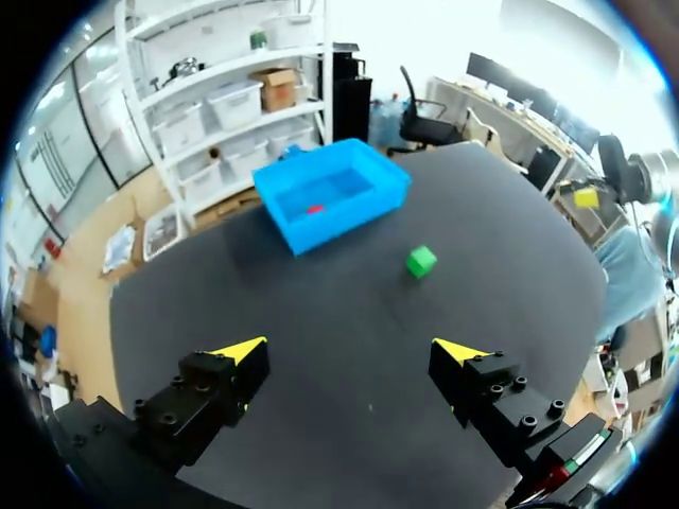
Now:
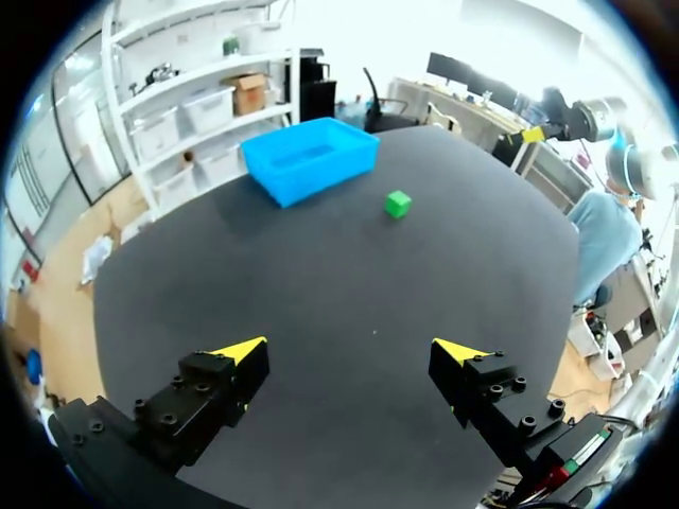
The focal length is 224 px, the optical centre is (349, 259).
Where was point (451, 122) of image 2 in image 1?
[490, 132]
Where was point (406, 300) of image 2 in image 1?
[409, 379]
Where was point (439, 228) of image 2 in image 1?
[462, 292]
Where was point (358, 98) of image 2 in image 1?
[394, 96]
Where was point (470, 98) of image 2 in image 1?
[510, 104]
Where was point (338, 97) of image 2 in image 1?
[374, 94]
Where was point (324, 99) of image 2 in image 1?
[358, 97]
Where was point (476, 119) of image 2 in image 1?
[516, 127]
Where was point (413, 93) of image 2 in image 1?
[451, 95]
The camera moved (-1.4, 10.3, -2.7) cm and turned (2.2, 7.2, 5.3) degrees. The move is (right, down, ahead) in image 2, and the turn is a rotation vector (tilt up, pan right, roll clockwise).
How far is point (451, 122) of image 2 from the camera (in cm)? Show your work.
In image 1: (490, 132)
Lens distortion: too large to triangulate
Estimated depth ≈ 123.1 cm
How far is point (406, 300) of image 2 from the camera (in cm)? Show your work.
In image 1: (409, 379)
Lens distortion: too large to triangulate
Estimated depth ≈ 27.7 cm
